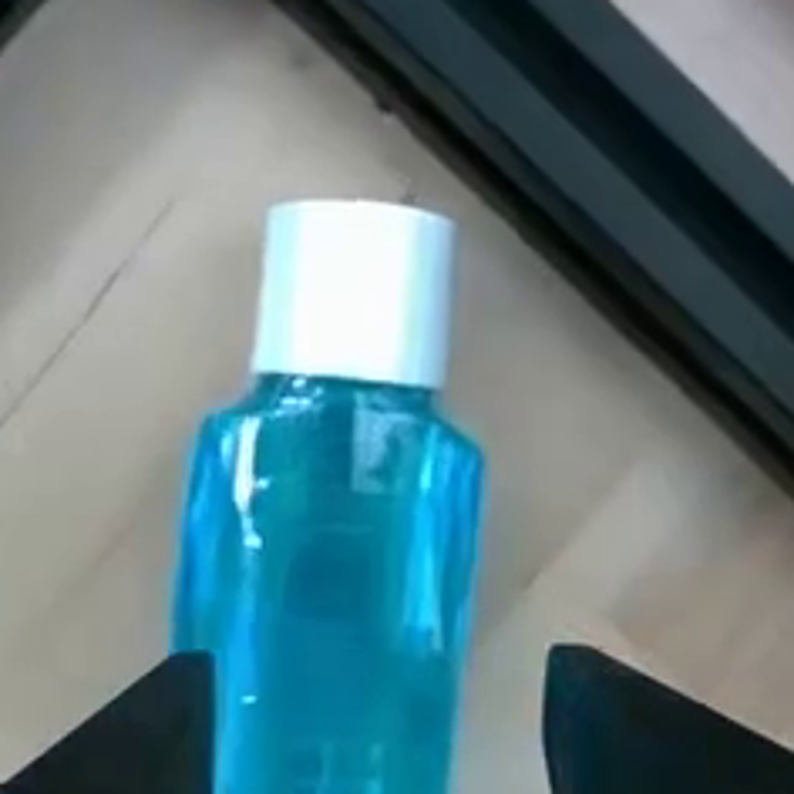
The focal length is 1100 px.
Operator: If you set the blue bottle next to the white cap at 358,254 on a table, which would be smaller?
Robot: the white cap
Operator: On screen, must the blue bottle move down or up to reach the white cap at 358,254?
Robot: up
